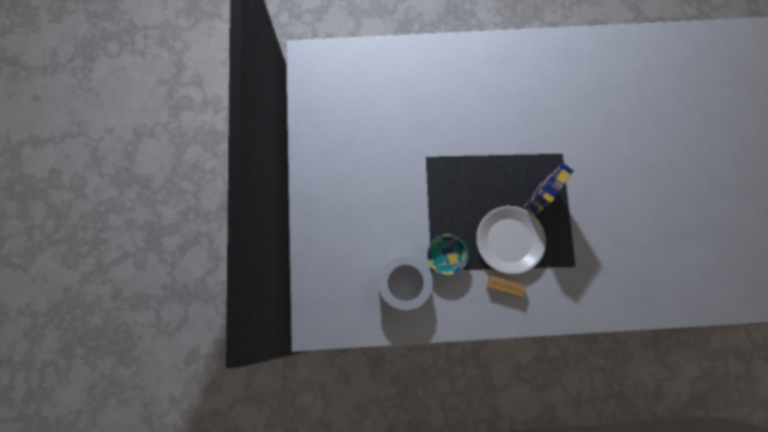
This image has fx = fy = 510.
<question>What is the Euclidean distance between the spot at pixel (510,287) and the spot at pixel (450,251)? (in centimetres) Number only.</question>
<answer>14.9</answer>
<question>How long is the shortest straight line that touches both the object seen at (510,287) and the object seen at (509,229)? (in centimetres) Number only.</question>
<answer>1.4</answer>
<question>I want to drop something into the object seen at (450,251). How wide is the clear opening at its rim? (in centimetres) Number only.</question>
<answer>8.5</answer>
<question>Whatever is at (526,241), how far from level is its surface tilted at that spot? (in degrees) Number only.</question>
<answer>2</answer>
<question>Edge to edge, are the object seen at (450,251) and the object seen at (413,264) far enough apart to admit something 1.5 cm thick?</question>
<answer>No</answer>
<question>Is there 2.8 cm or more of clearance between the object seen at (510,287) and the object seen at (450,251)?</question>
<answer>Yes</answer>
